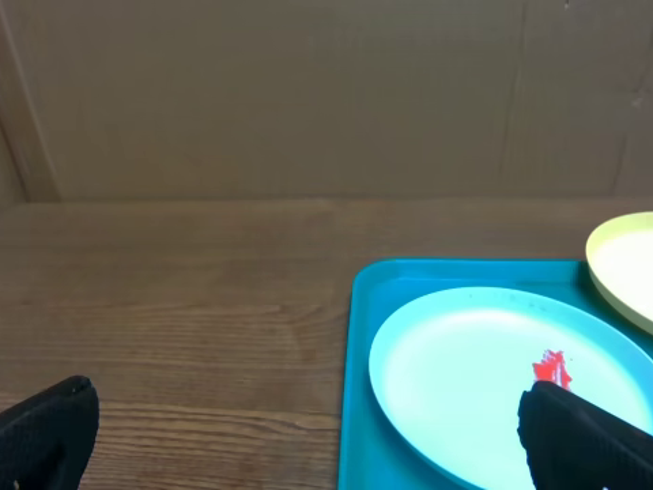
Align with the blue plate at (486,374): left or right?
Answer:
right
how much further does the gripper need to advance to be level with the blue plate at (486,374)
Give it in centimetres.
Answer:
17.1 cm
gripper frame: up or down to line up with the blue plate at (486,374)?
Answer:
down
